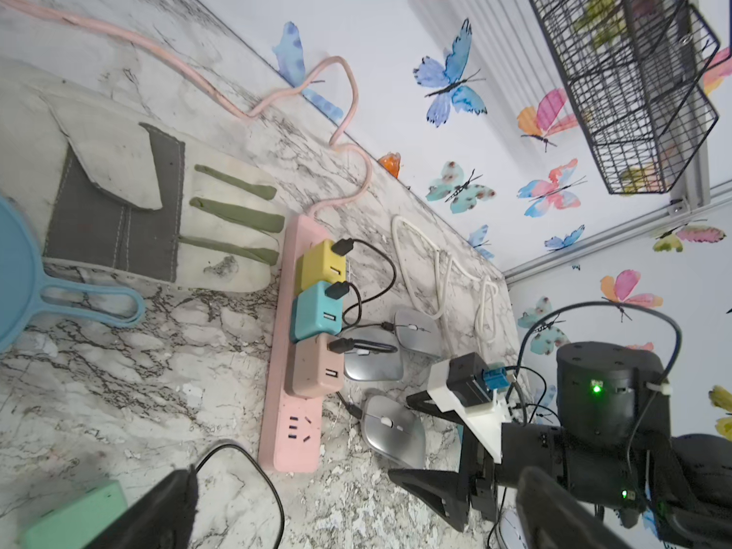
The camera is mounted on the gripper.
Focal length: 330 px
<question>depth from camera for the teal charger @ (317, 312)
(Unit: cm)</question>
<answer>25.7 centimetres.</answer>
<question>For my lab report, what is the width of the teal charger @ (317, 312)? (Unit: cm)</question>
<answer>4.1 centimetres.</answer>
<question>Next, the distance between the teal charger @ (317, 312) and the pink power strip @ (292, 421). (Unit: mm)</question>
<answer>85 millimetres.</answer>
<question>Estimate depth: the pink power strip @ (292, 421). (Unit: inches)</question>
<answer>10.3 inches.</answer>
